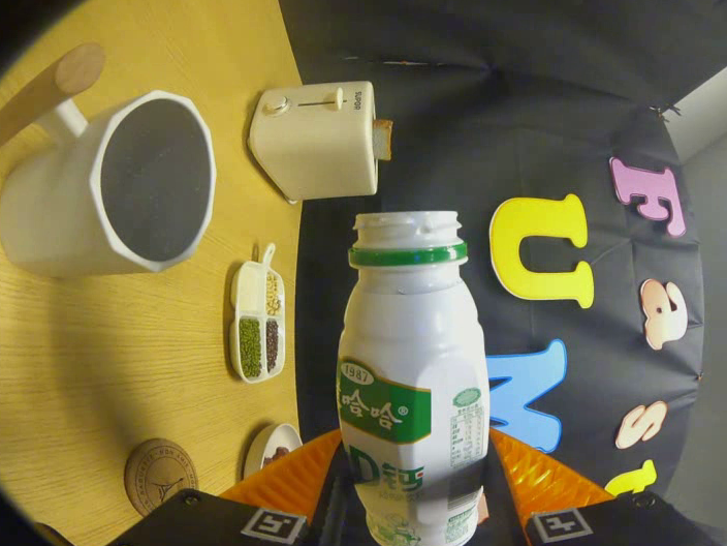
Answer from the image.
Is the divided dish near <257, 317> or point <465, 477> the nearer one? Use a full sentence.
Of the divided dish near <257, 317> and point <465, 477>, the camera is closer to point <465, 477>.
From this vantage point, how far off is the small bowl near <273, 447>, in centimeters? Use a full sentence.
The camera is separated from the small bowl near <273, 447> by 45.7 cm.
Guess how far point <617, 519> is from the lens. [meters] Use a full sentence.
Seen from the camera, point <617, 519> lies at a depth of 0.044 m.
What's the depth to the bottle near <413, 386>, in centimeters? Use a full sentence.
The depth of the bottle near <413, 386> is 9.6 cm.
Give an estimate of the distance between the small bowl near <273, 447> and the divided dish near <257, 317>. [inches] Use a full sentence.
A string stretched from the small bowl near <273, 447> to the divided dish near <257, 317> would measure 9.3 in.
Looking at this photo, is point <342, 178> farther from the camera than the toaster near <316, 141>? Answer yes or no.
Yes.
